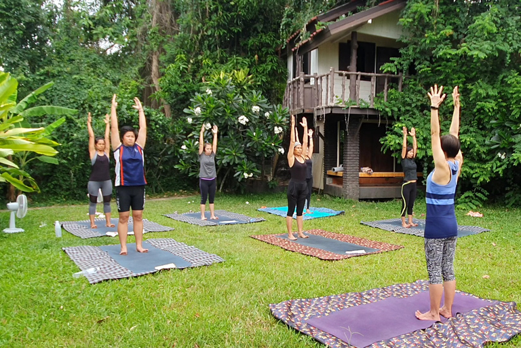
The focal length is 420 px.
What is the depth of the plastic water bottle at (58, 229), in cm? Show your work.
Endpoints: (57, 220), (58, 237)
Physical span ≈ 29.1 cm
Span in pixels = √((58 − 57)² + (237 − 220)²) = 17 px
Depth = focal length × physical span / span in pixels = 420 × 29.1 / 17 = 718.9 cm
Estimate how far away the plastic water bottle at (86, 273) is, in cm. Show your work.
Endpoints: (72, 276), (100, 268)
Physical span ≈ 33.8 cm
Span in pixels = √((100 − 72)² + (276 − 268)²) = 29 px
Depth = focal length × physical span / span in pixels = 420 × 33.8 / 29 = 489.5 cm
